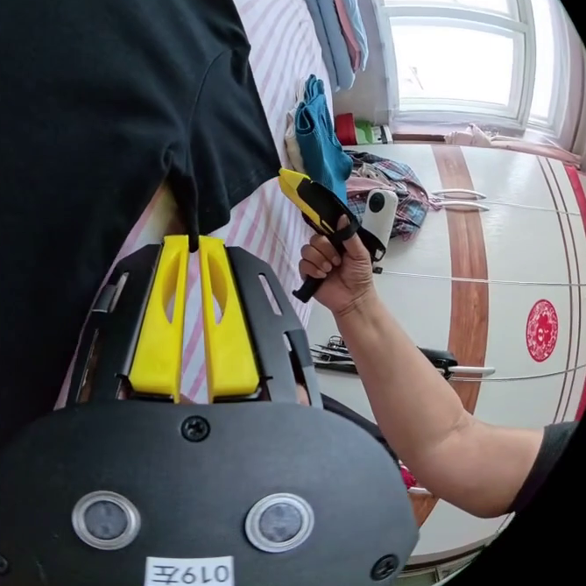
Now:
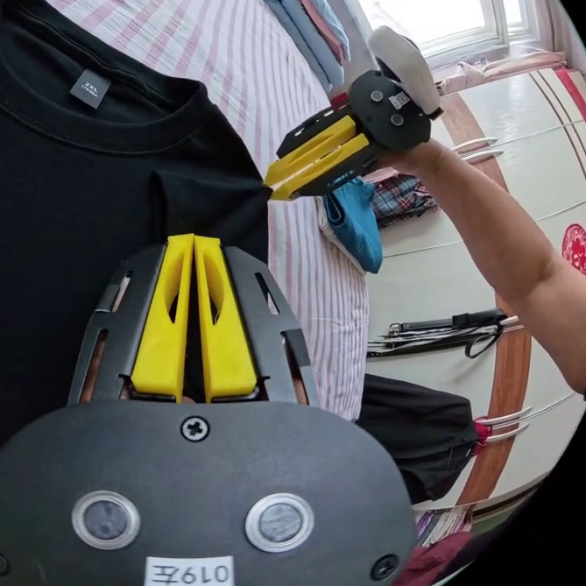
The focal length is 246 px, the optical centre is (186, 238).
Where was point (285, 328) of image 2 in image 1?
on the gripper
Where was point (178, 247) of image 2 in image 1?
moved
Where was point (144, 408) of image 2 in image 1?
on the gripper
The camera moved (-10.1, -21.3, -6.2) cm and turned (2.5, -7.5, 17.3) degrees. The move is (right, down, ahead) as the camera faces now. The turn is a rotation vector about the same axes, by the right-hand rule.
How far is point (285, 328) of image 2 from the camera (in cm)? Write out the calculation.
Same point in image 1: it moves with the camera, so can't triangulate
Depth by eye ≈ 7.5 cm
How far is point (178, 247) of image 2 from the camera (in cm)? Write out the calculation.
Same point in image 1: it moved, so can't triangulate
Depth by eye ≈ 11.6 cm
